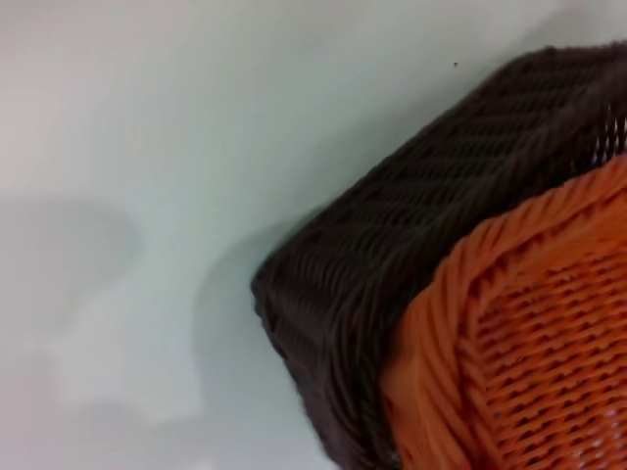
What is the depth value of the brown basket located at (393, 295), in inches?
8.4
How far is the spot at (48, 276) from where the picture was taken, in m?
0.244
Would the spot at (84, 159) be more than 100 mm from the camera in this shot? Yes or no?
yes
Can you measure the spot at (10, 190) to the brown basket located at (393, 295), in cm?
14.8
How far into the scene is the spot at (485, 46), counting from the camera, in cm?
34.0
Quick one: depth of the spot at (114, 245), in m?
0.252
